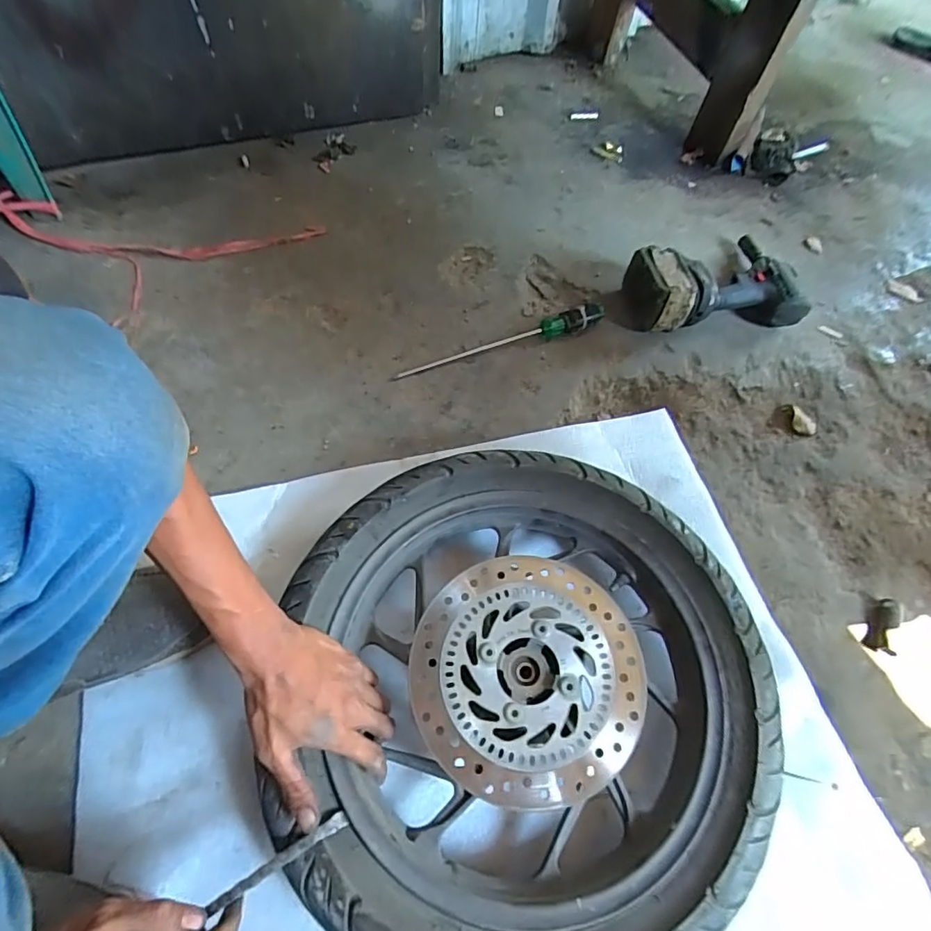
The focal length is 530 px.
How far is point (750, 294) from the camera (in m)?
0.792
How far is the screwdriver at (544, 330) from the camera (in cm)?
77.9
